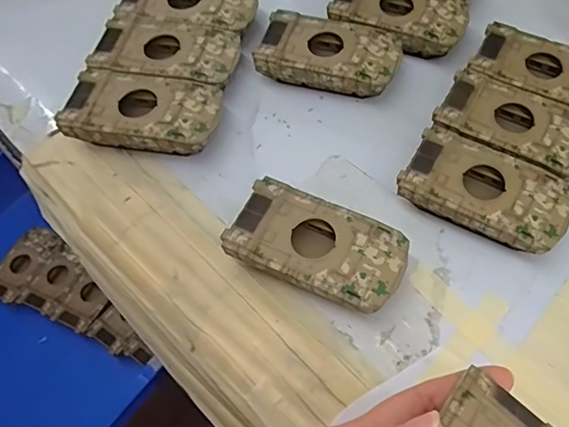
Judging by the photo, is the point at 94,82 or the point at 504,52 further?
the point at 94,82

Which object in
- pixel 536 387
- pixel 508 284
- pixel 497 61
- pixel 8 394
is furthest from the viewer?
pixel 8 394

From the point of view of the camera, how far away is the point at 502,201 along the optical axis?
26.0 centimetres

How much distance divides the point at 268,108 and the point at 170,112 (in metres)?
0.065

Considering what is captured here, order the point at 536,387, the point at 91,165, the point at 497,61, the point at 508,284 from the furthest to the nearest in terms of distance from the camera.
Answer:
the point at 91,165
the point at 497,61
the point at 508,284
the point at 536,387

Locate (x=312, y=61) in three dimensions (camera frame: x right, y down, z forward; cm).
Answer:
(2.0, -10.2, 33.2)

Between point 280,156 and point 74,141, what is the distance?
0.141 meters

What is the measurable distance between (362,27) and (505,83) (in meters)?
0.107

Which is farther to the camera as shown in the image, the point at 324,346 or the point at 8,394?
the point at 8,394

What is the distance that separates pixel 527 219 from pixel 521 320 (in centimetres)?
5.6

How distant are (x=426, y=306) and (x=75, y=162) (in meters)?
0.248

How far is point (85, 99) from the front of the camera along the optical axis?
1.114 ft

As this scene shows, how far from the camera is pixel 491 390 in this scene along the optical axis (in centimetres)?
19.1

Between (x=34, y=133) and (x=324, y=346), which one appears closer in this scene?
(x=324, y=346)

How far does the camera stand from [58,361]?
83.6 centimetres

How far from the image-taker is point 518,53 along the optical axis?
310 millimetres

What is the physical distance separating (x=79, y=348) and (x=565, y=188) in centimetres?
80.8

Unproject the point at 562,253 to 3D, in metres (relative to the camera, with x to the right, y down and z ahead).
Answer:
(0.164, 0.023, 0.261)

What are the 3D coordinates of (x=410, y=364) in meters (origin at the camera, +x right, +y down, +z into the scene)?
(0.067, 0.081, 0.248)

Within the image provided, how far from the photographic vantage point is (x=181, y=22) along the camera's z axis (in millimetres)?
370

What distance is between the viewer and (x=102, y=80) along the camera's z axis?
347 millimetres

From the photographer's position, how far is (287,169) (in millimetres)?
320

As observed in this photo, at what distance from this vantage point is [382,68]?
1.066 ft
